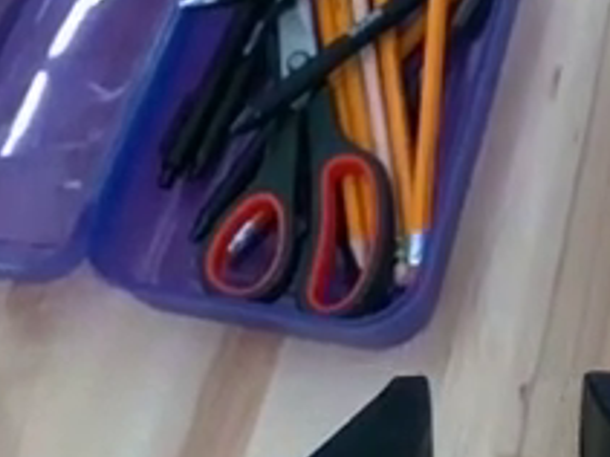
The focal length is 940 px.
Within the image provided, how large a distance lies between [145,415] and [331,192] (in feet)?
0.367

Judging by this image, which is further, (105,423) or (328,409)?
(105,423)

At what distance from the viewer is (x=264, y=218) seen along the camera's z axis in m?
0.370

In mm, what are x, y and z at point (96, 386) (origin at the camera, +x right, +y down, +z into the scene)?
(-81, 63, 384)

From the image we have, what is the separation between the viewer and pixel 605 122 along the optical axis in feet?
1.185

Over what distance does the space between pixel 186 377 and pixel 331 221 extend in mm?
84

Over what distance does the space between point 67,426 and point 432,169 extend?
0.174m

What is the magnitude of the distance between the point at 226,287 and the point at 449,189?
0.302ft

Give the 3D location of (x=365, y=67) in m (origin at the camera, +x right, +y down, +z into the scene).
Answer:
(0.026, -0.065, 0.384)

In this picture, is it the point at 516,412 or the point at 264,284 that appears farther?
the point at 264,284

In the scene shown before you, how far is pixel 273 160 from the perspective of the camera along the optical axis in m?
0.378

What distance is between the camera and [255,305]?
34.5 cm

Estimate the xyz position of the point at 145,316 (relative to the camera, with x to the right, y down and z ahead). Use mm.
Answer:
(-63, 36, 391)

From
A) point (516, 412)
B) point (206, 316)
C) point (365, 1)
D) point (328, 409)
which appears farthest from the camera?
point (365, 1)

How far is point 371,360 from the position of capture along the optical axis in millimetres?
348

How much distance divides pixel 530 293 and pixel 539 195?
4.1 cm

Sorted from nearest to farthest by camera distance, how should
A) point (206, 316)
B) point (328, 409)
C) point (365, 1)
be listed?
point (328, 409) < point (206, 316) < point (365, 1)

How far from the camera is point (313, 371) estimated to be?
0.355 meters

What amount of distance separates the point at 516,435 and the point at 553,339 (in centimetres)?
3.7

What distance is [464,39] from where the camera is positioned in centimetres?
39.2

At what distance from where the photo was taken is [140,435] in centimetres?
36.7

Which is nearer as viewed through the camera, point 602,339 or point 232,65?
point 602,339

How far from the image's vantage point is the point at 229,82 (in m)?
0.415
